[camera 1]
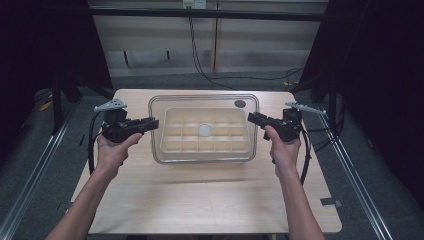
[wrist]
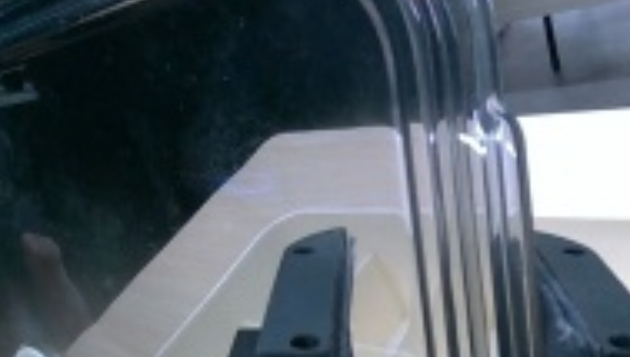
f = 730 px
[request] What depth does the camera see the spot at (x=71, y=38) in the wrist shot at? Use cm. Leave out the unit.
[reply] 18.8
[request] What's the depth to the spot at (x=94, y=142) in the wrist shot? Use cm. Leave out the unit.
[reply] 19.7
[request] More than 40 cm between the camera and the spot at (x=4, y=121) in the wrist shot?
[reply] No
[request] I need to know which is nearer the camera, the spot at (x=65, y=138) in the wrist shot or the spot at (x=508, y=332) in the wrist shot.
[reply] spot at (x=508, y=332) in the wrist shot
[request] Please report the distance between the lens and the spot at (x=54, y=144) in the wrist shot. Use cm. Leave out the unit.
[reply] 20.8
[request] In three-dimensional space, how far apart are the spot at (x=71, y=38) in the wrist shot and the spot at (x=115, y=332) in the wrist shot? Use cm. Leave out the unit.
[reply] 8.1
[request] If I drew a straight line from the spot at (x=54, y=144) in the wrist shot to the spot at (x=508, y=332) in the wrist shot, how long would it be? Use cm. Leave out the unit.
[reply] 15.7
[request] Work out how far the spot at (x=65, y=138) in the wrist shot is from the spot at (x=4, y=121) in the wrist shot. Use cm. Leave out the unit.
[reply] 2.8
